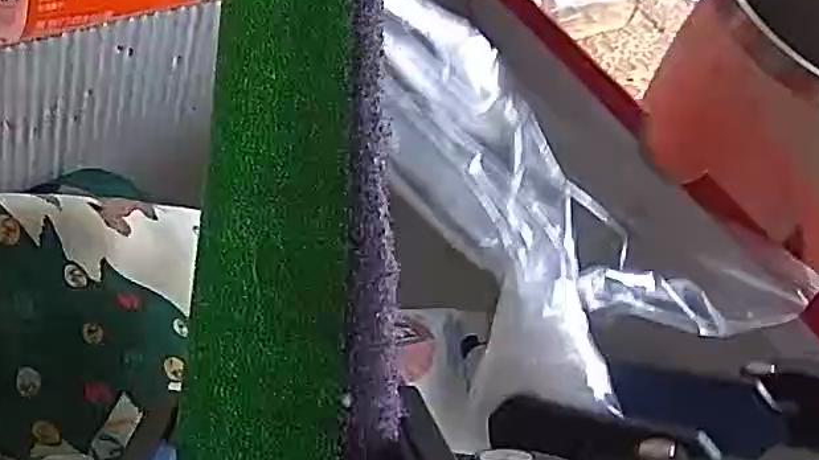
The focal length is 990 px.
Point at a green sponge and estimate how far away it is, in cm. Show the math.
Pixel: (282, 262)
Opposite edges: (196, 273), (397, 273)
Span in pixels = 397 - 196 = 201 px
True span ≈ 2.8 cm
Distance = focal length * true span / span in pixels = 990 * 2.8 / 201 = 13.8 cm
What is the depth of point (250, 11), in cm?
16.1
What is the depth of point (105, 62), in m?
0.28
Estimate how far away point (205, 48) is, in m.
0.31
